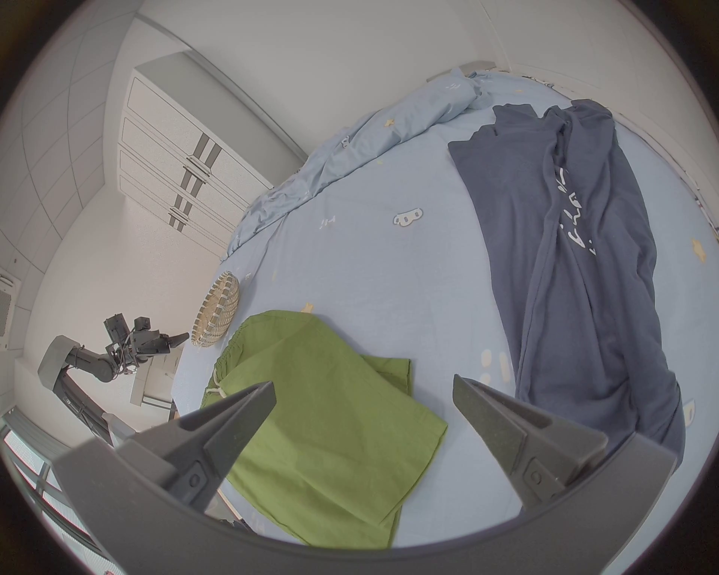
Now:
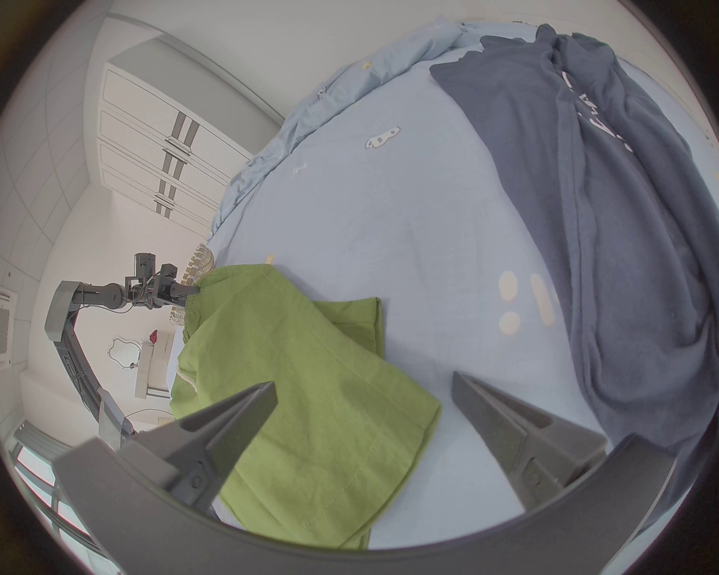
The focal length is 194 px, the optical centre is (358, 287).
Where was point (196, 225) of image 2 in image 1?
[208, 242]
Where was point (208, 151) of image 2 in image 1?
[228, 175]
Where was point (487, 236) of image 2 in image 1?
[478, 325]
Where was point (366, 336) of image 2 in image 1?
[401, 383]
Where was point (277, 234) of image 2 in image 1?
[314, 285]
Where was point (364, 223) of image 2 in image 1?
[397, 299]
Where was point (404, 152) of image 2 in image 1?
[426, 240]
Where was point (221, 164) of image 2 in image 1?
[240, 188]
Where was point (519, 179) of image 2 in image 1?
[504, 287]
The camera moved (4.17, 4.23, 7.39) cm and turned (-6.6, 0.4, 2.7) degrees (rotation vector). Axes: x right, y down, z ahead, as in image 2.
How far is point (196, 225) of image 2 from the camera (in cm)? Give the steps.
Same point in image 1: (208, 242)
Lens distortion: too large to triangulate
Depth by eye ≈ 172.8 cm
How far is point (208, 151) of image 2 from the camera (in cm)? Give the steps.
Same point in image 1: (228, 175)
Lens distortion: too large to triangulate
Depth by eye ≈ 96.8 cm
